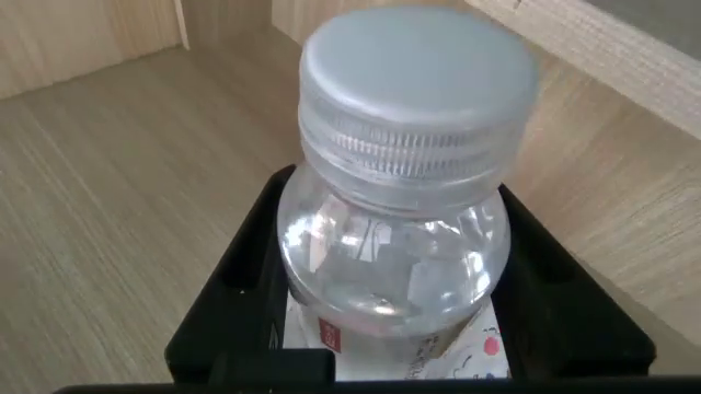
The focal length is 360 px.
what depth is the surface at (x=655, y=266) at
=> 0.336 m
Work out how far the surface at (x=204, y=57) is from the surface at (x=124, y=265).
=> 0.300 m
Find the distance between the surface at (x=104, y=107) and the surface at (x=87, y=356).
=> 0.270 m
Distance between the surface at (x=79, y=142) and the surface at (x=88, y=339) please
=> 0.208 m
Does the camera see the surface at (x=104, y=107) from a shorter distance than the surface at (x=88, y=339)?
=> no
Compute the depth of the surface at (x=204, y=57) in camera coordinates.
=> 0.479 m
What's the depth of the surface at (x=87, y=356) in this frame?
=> 0.265 m
